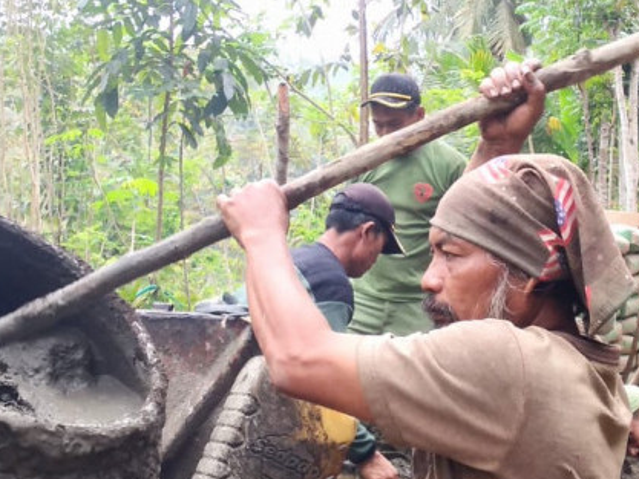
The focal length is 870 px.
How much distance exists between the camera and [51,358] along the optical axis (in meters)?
2.12

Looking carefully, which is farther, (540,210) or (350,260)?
(350,260)

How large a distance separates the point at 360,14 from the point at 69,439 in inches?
193

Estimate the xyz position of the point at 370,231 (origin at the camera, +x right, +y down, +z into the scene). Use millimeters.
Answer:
(203, -30, 3482)

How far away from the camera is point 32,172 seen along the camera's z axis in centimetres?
683

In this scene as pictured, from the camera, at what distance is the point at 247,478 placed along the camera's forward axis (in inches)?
96.4

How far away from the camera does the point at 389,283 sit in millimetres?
4425

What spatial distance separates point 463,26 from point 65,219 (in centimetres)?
835

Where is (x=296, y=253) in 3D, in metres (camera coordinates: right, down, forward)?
(-0.09, 0.05, 3.39)

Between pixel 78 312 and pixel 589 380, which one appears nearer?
pixel 589 380

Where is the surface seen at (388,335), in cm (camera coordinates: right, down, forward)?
(12, 17, 148)

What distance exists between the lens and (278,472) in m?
2.53

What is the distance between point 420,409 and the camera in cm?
137

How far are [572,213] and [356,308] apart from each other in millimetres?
2996

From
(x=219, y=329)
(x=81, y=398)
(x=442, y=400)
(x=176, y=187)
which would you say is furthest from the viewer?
(x=176, y=187)

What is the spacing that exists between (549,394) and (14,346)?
130 centimetres

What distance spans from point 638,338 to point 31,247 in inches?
195

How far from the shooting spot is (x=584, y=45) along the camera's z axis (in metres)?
9.15

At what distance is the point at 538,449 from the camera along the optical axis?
1.43 m

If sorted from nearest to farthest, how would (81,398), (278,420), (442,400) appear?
(442,400) < (81,398) < (278,420)

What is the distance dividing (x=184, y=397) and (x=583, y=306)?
184cm

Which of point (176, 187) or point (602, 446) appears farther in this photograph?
point (176, 187)

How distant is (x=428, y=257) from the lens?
443 centimetres
